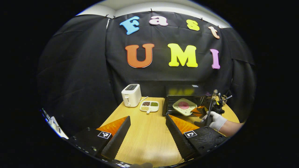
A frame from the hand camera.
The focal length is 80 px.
A string stretched from the desk at (147,135) to the oven at (183,91) would measure 394 millimeters.
A straight line from the white toaster at (131,95) to pixel (144,113) would be 191 millimeters long.
Pixel (197,48) has a depth from the camera of 631 millimeters.
